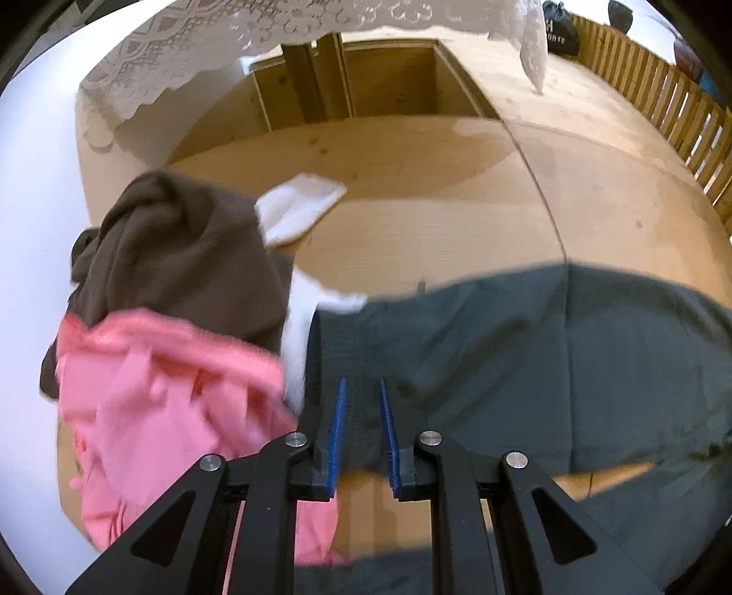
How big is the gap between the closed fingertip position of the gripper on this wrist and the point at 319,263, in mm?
133

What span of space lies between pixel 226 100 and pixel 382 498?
3.430 ft

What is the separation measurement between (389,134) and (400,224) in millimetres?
163

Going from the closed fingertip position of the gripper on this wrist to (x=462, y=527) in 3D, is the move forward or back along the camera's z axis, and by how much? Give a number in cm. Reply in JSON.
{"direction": "back", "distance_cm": 8.7}

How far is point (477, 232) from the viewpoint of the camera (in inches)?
9.20

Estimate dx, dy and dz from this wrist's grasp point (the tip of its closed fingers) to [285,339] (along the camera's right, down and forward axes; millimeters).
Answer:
(-50, -16, 50)

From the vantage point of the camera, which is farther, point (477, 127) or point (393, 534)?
point (477, 127)

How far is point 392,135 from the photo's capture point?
1.019ft

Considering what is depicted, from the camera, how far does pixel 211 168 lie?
0.34 meters

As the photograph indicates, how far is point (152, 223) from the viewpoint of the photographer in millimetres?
120

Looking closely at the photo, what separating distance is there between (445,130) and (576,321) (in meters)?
0.29

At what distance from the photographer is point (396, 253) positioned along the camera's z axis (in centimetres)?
23.4

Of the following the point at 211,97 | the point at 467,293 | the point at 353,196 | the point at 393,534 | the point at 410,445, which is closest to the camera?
the point at 410,445

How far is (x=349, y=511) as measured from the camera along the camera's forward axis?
0.487 ft

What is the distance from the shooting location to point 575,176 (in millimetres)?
269

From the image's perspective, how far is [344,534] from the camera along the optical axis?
0.14 metres

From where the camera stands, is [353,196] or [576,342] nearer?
[576,342]

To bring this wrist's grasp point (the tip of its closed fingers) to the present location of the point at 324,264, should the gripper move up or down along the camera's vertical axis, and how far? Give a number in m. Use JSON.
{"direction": "up", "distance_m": 0.074}

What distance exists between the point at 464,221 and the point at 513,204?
0.07 m

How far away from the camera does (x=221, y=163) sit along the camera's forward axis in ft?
1.12

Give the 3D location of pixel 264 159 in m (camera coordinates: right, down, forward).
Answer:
(-0.129, -0.204, 0.322)

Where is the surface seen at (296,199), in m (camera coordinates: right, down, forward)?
(-0.064, -0.111, 0.259)

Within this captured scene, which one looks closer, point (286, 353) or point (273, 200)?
point (286, 353)

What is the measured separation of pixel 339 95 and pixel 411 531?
81.1 centimetres

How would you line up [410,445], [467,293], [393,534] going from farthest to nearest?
[467,293] > [393,534] > [410,445]

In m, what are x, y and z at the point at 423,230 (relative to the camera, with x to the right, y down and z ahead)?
(0.056, -0.072, 0.241)

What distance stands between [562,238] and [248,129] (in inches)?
40.10
